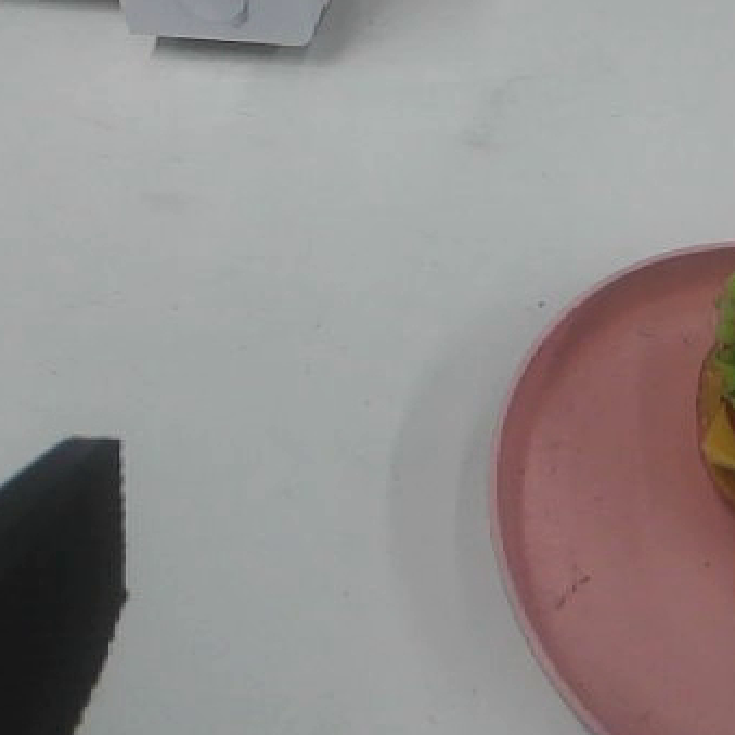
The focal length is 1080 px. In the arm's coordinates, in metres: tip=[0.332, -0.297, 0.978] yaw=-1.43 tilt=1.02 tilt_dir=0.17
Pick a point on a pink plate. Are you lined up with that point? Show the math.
Pink plate: pixel (612, 536)
Going straight down, the gripper lands: below the picture
Gap right in the picture ~ 0.058 m
Gap up in the picture ~ 0.096 m
Picture right, in the arm's axes = (cos(yaw), sin(yaw)) = (cos(-1.43), sin(-1.43)) = (0.140, -0.990)
Picture up, in the arm's axes = (-sin(yaw), cos(yaw)) = (0.990, 0.140)
Move = gap right * picture right + gap up * picture up = 0.058 * (0.140, -0.990) + 0.096 * (0.990, 0.140) = (0.103, -0.044) m
Target = tip + move = (0.332, -0.297) + (0.103, -0.044) = (0.435, -0.341) m
Distance to move = sqrt(0.103**2 + (-0.044)**2) = 0.112 m
Lined up (within 0.02 m)? 0.112 >= 0.02, so no
